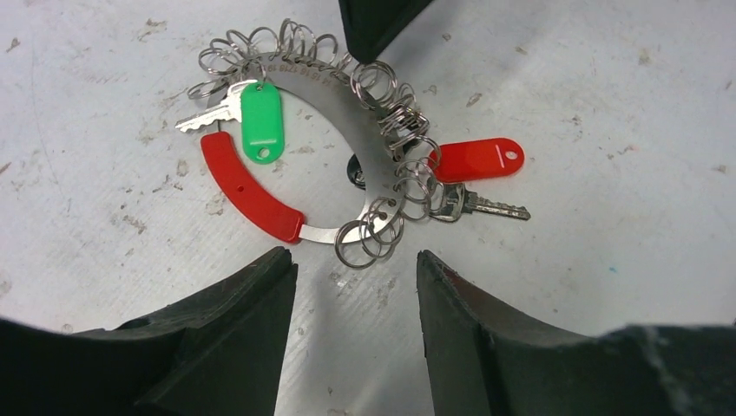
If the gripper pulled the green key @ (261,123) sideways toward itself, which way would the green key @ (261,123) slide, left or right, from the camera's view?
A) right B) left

A

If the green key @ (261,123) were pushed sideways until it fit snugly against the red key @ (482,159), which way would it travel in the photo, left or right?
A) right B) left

A

